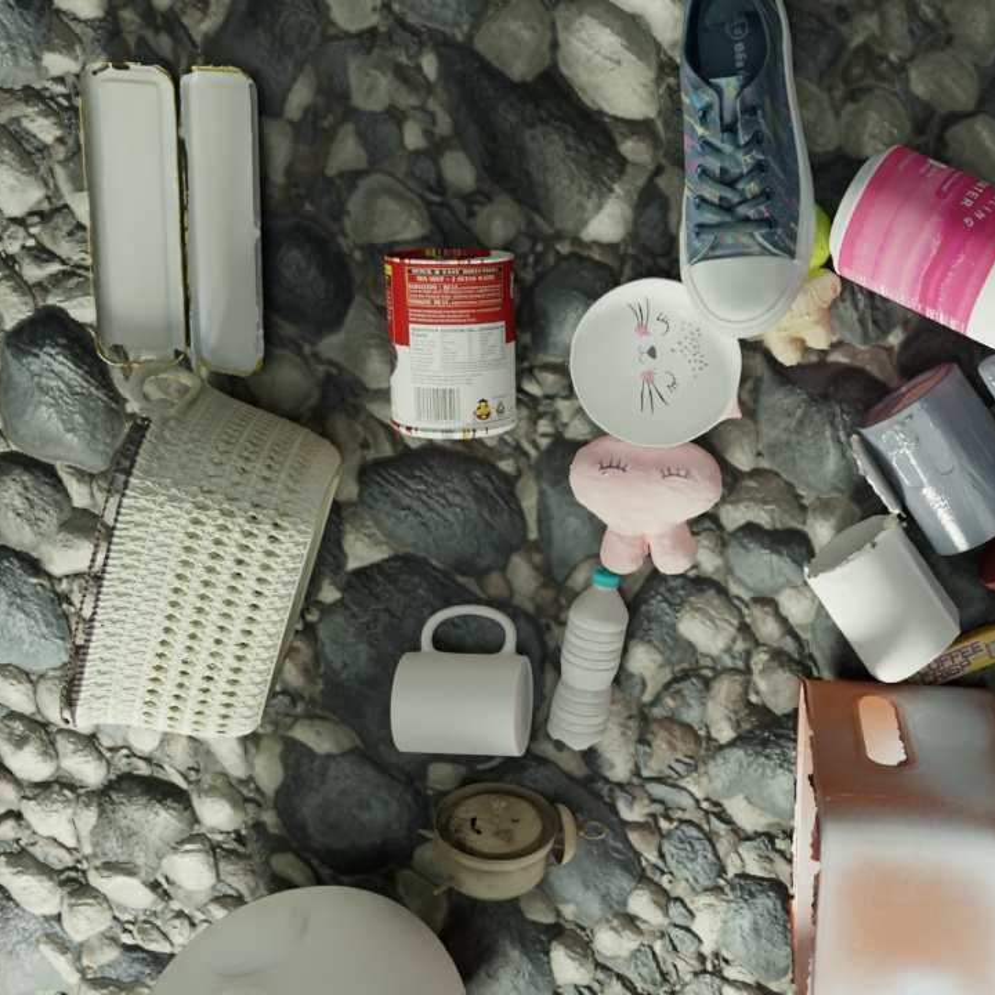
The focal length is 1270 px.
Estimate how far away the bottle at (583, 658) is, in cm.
93.9
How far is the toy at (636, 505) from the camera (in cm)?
89.8
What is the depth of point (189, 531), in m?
0.809
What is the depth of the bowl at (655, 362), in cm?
86.7
